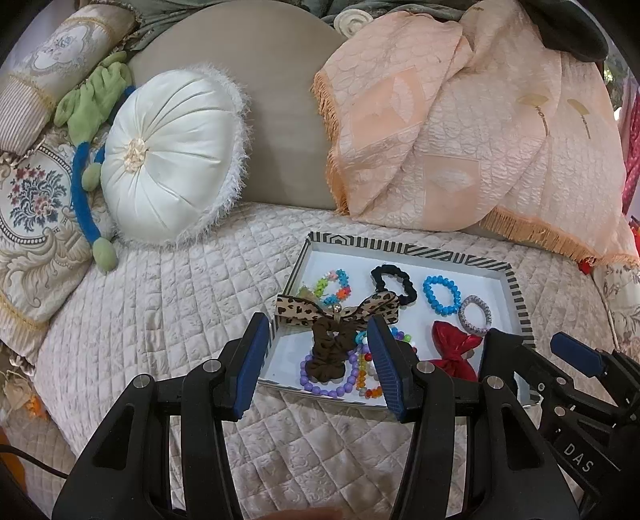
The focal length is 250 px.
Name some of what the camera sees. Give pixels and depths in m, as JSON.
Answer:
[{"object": "red bow", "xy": [454, 346], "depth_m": 0.243}, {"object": "brown scrunchie", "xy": [330, 352], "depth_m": 0.248}, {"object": "leopard bow", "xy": [336, 308], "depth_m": 0.299}, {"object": "round white cushion", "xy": [168, 156], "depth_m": 0.341}]

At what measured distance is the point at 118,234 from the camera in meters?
0.417

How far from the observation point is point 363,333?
263 millimetres

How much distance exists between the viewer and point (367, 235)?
0.419 metres

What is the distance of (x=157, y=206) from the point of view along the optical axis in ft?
1.183

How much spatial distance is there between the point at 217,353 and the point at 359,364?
173mm

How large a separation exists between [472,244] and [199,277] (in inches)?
19.08

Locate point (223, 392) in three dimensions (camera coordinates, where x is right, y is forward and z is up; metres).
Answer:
(-0.030, 0.068, -0.042)

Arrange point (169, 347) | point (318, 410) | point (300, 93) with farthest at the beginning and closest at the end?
point (300, 93)
point (169, 347)
point (318, 410)

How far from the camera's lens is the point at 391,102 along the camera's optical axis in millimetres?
314

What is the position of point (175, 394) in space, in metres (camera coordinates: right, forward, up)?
(-0.048, 0.065, -0.045)

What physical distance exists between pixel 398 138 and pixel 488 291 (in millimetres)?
277

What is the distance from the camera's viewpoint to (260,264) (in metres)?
0.386

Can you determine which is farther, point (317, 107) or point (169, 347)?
point (317, 107)

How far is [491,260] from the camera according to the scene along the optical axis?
31.4 centimetres

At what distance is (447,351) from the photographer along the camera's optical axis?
9.59 inches

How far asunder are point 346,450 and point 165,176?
18.48 inches

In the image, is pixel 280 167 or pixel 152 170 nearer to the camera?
pixel 152 170
